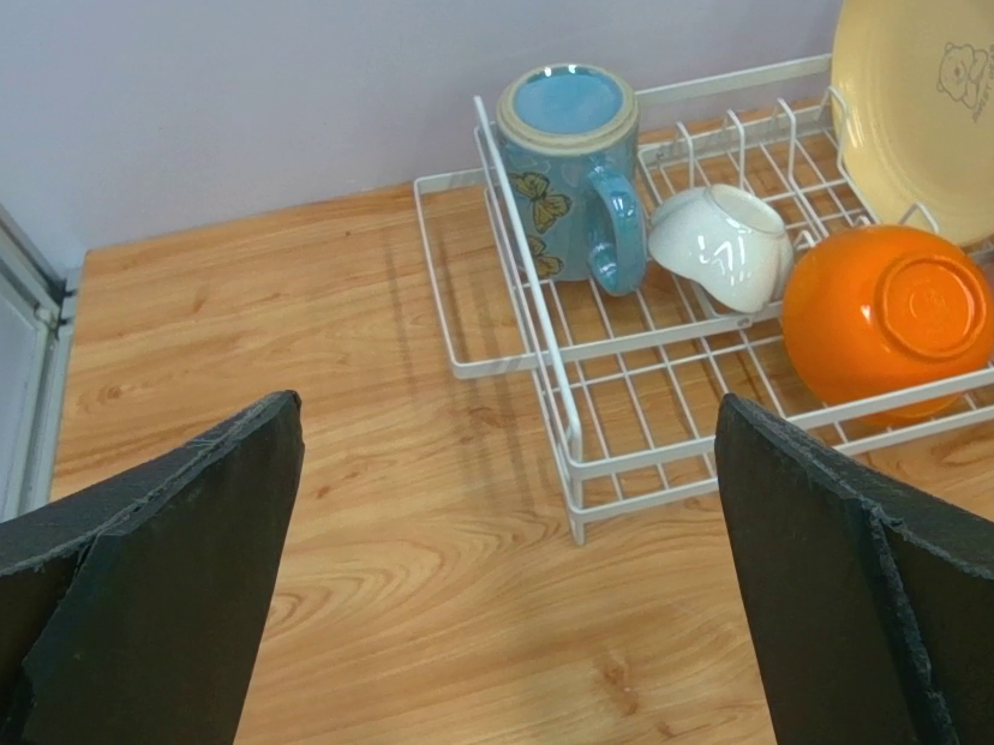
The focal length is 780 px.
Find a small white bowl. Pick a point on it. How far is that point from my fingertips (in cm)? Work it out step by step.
Where the fingertips would meet: at (508, 419), depth ~ 14.9 cm
Small white bowl: at (722, 245), depth ~ 45.4 cm
Ahead = object depth - fingertip depth = 45.4 - 14.9 = 30.5 cm
Right of the fingertips ~ 12.3 cm
Down from the fingertips ~ -6.3 cm
Total distance = sqrt(ahead**2 + right**2 + down**2) = sqrt(30.5**2 + 12.3**2 + (-6.3)**2) = 33.5 cm
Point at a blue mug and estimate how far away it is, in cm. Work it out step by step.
Pixel: (567, 116)
Opposite edges: (563, 65), (577, 280)
Span in pixels = sqrt((577 - 563)**2 + (280 - 65)**2) = 215 px
Actual span ~ 13.5 cm
Depth = focal length * actual span / span in pixels = 780 * 13.5 / 215 = 49.0 cm
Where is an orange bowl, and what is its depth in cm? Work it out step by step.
Pixel: (887, 320)
Opposite edges: (865, 226), (905, 387)
Span in pixels = sqrt((905 - 865)**2 + (387 - 226)**2) = 166 px
Actual span ~ 9.2 cm
Depth = focal length * actual span / span in pixels = 780 * 9.2 / 166 = 43.2 cm
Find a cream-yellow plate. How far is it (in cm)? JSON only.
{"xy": [957, 50], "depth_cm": 46.3}
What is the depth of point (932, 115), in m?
0.49
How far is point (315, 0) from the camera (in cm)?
52.5
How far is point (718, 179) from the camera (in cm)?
59.7
